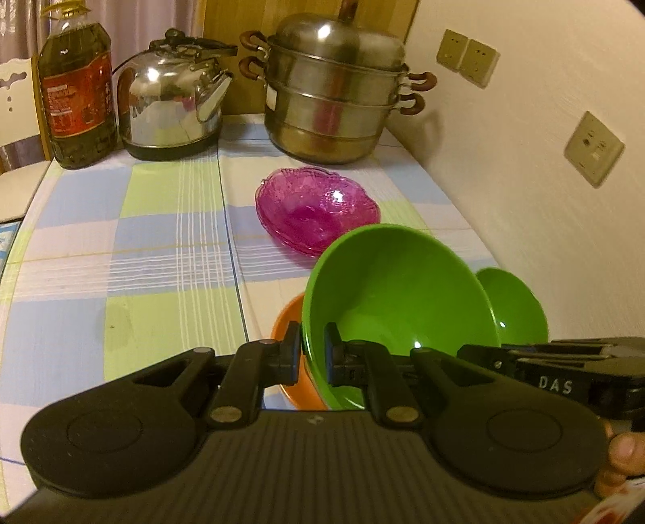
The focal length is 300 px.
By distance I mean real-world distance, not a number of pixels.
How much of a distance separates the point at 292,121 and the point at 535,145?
1.485ft

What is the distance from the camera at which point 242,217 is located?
46.3 cm

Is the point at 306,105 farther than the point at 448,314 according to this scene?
Yes

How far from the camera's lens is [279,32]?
0.434 m

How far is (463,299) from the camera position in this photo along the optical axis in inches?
8.12

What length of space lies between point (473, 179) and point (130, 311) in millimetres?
651

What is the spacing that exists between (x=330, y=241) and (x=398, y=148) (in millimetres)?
425

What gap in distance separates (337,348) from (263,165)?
50.9 cm

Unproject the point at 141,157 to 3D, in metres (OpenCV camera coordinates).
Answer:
(-0.347, -0.195, 0.504)

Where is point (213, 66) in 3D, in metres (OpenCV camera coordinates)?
(-0.196, -0.361, 0.469)

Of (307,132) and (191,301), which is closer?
(191,301)

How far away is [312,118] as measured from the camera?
51.2cm

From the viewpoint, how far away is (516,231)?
470 millimetres

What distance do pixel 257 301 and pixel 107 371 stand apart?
0.211 metres

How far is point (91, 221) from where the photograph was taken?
15.38 inches

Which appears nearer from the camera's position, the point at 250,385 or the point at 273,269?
the point at 250,385

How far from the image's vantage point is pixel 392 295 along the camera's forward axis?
9.05 inches

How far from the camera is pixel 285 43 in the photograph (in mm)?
434

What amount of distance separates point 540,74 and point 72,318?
811 mm

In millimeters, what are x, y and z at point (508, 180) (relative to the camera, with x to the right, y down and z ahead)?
(364, -142, 473)

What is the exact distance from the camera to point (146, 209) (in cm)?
43.4

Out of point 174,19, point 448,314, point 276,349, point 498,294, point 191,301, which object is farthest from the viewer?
point 174,19

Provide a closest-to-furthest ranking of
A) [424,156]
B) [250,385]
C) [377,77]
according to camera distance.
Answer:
1. [250,385]
2. [377,77]
3. [424,156]
